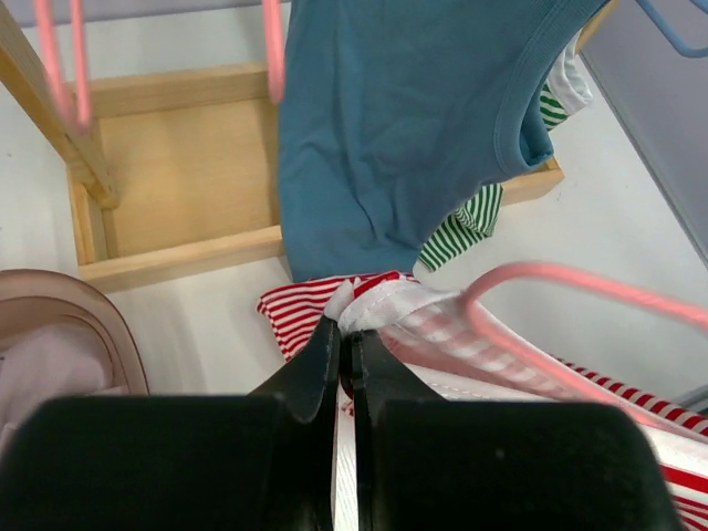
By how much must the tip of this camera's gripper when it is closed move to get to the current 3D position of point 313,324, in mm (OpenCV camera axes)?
(-41, 38, 296)

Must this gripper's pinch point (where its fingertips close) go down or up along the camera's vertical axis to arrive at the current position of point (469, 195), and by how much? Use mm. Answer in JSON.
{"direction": "up", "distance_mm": 85}

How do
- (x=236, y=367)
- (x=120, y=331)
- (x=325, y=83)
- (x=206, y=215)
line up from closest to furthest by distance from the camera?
(x=120, y=331)
(x=325, y=83)
(x=236, y=367)
(x=206, y=215)

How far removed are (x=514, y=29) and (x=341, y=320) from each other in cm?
22.6

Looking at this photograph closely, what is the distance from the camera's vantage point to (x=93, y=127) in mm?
508

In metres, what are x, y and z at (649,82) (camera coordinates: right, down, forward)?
(0.477, -0.303, 0.691)

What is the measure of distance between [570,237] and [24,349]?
0.62 m

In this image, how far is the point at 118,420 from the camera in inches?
1.29

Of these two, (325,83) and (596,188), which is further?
(596,188)

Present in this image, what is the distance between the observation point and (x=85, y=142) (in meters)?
0.41

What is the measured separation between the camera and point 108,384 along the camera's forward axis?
1.170ft

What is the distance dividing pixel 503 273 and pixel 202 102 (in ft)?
1.44

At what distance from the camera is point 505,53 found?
10.68 inches

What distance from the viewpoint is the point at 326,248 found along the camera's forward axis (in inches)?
18.79

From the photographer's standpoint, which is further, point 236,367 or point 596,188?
point 596,188

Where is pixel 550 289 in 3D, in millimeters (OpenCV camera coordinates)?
(252, 25, 555)

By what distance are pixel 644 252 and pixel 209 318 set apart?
1.933 feet

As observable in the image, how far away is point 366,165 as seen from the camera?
17.75 inches

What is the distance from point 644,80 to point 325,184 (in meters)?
0.59

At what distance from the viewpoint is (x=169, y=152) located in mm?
519

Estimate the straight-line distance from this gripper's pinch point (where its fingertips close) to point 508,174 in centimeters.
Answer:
23.6

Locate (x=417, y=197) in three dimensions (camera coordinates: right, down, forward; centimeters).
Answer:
(6.3, -7.3, 43.7)

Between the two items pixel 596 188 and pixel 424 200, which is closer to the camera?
pixel 424 200

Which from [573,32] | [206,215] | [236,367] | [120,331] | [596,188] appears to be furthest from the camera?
[596,188]

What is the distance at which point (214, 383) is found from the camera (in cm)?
44.6

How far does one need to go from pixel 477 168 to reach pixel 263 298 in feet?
0.82

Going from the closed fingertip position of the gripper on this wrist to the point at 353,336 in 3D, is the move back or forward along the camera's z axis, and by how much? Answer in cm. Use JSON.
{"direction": "back", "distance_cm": 2.8}
